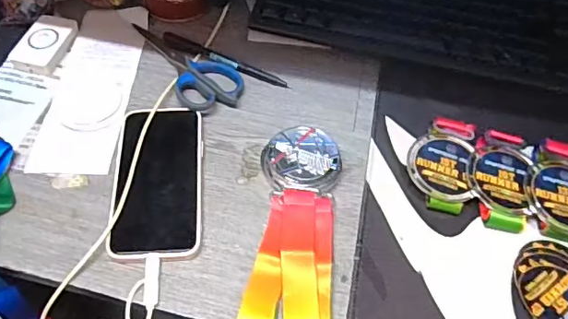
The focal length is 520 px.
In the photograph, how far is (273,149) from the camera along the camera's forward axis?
0.457m

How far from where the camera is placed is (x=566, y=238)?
0.425 m

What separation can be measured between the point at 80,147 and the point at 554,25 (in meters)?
0.481

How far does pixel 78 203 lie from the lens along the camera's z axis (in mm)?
428

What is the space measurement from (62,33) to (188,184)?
232mm

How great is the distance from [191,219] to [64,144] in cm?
14.8

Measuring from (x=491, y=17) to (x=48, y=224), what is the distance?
468mm

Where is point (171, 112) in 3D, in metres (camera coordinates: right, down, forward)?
(-0.105, -0.044, 0.471)

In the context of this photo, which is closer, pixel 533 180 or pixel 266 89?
pixel 533 180

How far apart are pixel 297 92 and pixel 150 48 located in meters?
0.166

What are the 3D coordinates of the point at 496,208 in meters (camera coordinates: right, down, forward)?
(0.166, 0.037, 0.430)

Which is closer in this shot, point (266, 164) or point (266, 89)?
point (266, 164)

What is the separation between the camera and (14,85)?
0.495 metres

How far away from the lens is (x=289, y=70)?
0.536 m

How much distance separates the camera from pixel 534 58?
51.3 cm

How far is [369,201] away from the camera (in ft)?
1.460

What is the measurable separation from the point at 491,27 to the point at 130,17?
385 mm

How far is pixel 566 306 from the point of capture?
15.78 inches

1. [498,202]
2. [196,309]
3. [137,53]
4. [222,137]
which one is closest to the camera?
[196,309]

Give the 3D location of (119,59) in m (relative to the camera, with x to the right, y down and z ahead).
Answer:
(-0.173, -0.105, 0.519)

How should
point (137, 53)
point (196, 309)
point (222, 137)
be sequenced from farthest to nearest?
point (137, 53) > point (222, 137) > point (196, 309)

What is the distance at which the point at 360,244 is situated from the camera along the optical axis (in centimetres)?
42.2

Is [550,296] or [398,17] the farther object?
[398,17]
